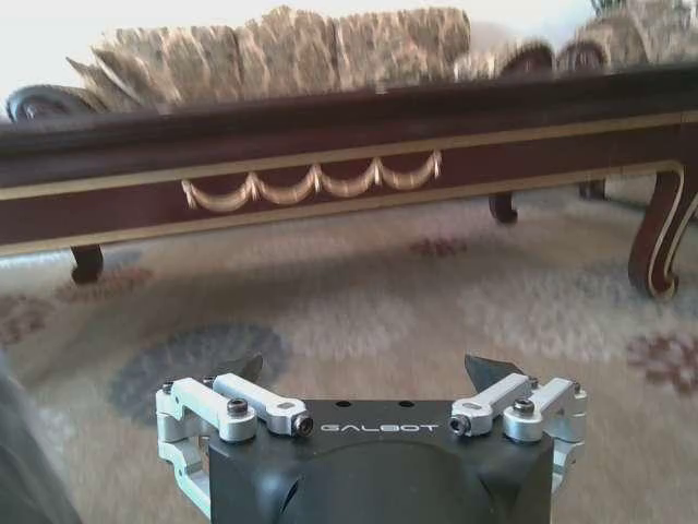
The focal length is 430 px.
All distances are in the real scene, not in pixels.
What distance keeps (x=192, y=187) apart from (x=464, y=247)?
0.965m

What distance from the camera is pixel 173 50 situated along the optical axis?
2.164m

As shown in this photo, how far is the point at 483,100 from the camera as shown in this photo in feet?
2.415

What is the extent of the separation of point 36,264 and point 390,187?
63.05 inches

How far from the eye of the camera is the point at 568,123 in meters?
0.785

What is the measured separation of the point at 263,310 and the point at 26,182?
23.27 inches

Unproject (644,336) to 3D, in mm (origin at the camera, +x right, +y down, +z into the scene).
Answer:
(599, 143, 846)

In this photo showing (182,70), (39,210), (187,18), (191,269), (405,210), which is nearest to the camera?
(39,210)

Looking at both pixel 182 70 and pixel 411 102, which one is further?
pixel 182 70

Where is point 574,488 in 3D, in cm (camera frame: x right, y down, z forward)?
(29.6, 28.7, 54.4)

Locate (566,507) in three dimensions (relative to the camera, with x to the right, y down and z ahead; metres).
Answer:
(0.274, 0.298, 0.522)

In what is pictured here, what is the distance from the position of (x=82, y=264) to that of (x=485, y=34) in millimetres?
2590

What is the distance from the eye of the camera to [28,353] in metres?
1.018

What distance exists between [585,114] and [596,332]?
43.4 centimetres

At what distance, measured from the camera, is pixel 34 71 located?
7.636ft

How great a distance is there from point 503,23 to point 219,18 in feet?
5.645

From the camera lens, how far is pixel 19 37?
2301 mm

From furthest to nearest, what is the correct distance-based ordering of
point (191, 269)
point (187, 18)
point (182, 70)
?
point (187, 18) → point (182, 70) → point (191, 269)

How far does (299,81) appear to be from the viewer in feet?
7.501

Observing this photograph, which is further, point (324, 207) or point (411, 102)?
point (324, 207)

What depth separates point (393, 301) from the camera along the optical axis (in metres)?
1.099

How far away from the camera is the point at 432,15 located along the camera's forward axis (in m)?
2.311
